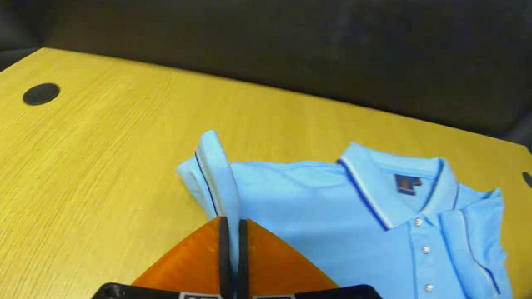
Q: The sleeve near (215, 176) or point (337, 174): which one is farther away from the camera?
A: Point (337, 174).
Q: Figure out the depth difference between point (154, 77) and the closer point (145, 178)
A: 112 mm.
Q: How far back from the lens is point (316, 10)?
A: 263 mm.
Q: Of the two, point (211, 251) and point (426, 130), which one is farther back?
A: Point (426, 130).
